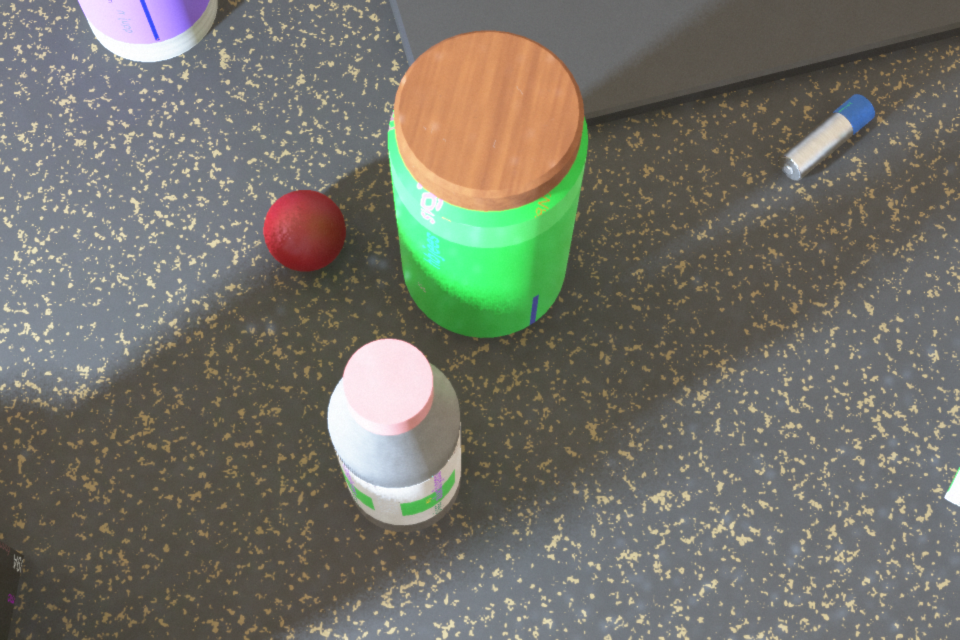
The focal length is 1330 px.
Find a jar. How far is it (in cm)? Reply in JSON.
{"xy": [486, 180], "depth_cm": 46.0}
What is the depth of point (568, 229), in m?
0.523
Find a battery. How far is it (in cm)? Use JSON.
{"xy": [826, 137], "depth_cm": 61.1}
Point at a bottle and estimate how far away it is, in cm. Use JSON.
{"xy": [397, 436], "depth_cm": 45.6}
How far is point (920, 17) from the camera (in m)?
0.637
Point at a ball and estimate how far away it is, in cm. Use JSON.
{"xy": [304, 230], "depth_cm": 57.0}
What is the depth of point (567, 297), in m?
0.597
